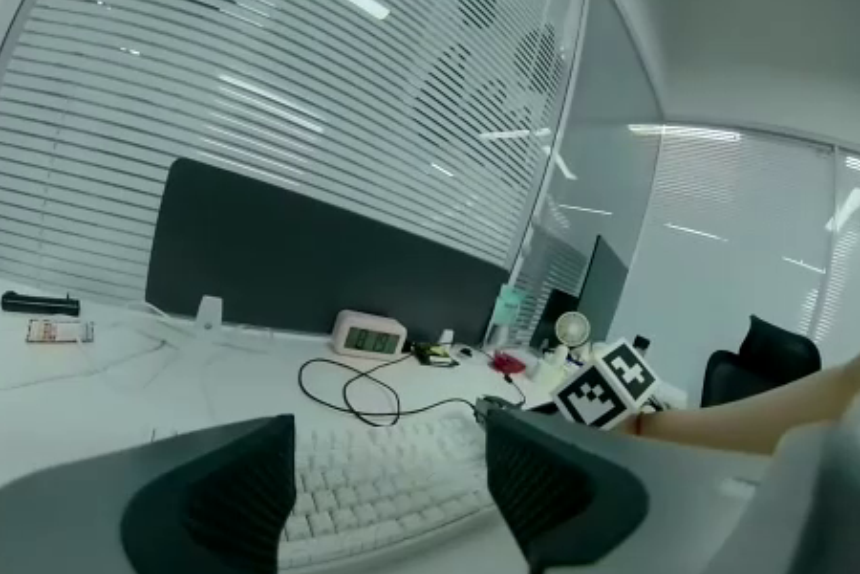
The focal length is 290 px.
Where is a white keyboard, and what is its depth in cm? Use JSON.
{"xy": [379, 494], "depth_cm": 22.4}
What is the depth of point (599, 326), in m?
1.108
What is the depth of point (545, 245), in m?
0.929
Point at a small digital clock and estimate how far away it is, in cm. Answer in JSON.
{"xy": [371, 337], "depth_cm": 53.7}
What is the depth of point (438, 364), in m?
0.618
